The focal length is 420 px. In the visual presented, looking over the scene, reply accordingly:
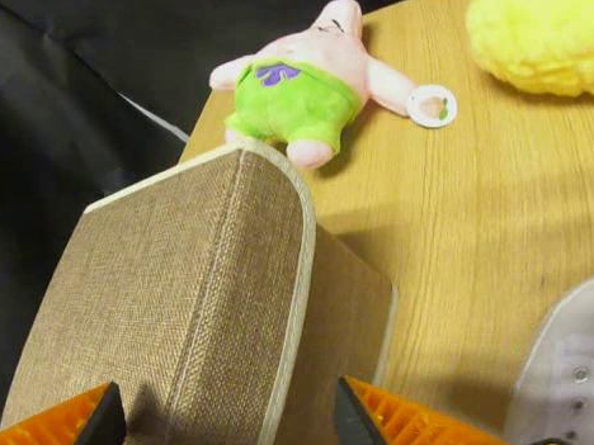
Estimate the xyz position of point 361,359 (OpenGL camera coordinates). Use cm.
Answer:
(4.8, -11.0, -27.7)

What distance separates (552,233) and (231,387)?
256mm

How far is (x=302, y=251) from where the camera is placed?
0.705 feet

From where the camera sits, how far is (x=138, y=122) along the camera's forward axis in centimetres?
101.0

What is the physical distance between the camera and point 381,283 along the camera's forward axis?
1.034 feet

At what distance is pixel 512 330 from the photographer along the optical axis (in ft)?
0.859

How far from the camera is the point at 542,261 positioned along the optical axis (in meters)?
0.269

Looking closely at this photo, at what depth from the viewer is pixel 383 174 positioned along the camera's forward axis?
1.405 ft

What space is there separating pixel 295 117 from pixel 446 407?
0.349m

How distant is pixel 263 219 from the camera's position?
0.199 metres

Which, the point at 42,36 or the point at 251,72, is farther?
the point at 42,36

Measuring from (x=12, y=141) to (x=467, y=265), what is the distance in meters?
0.931

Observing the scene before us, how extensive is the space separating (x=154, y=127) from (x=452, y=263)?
0.940 metres

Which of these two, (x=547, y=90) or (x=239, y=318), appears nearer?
(x=239, y=318)

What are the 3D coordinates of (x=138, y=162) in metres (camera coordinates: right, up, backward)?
(-0.399, 0.176, -0.995)

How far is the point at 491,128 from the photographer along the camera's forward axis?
1.162ft

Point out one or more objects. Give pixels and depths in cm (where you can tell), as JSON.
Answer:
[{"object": "storage box", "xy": [178, 342], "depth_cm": 16.3}, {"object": "wooden table", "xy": [519, 188], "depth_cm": 31.0}, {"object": "yellow bumpy cushion", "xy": [557, 17]}, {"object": "small round tag", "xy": [432, 105], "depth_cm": 41.1}]

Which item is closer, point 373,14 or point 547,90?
point 547,90
